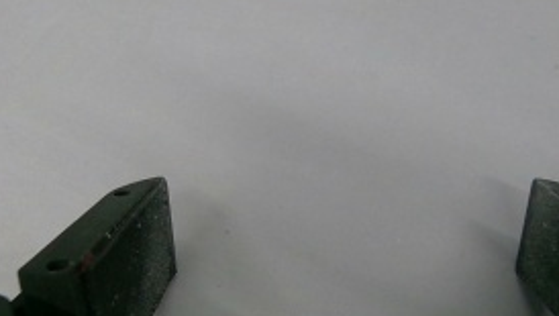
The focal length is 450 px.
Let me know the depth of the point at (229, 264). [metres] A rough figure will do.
Depth: 0.13 m.

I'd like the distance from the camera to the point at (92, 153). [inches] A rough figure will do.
Somewhere near 6 in.

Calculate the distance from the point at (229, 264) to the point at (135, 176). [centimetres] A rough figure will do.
approx 4 cm

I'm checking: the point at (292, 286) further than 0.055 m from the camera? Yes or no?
Yes

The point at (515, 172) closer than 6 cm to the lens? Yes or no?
No

